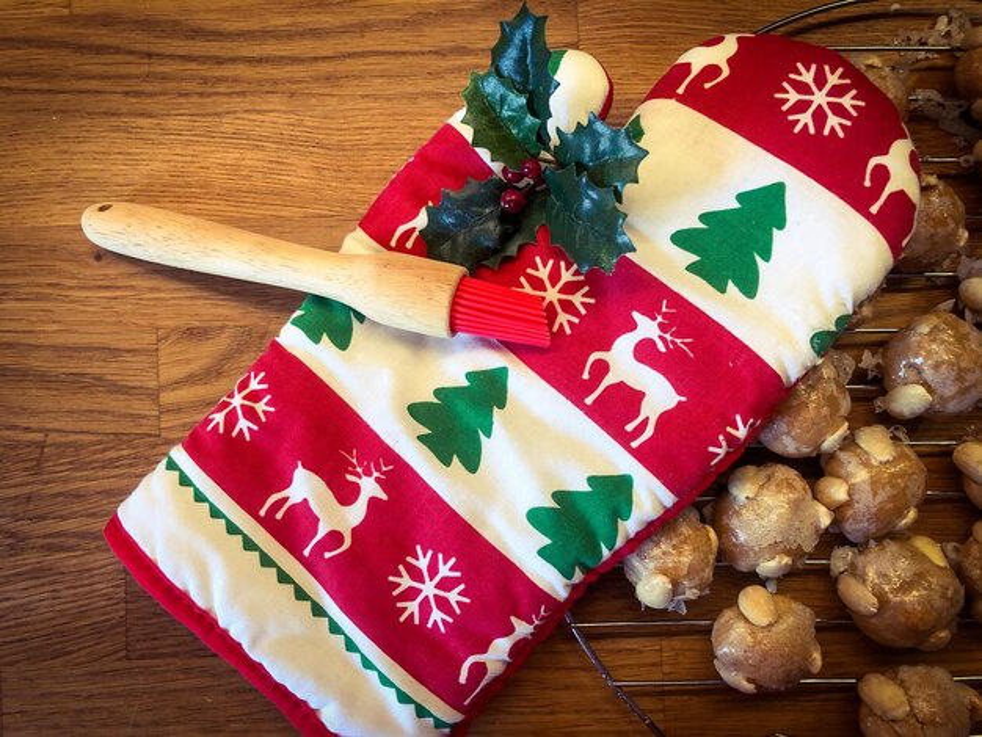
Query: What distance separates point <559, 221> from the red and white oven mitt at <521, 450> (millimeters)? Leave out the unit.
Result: 84
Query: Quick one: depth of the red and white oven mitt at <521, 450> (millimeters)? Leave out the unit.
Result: 512
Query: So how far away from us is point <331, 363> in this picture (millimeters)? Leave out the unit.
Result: 521
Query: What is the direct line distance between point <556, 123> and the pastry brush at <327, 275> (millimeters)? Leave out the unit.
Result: 104
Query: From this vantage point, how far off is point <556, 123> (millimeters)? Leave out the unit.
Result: 532
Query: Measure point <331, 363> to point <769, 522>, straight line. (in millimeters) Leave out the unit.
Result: 174
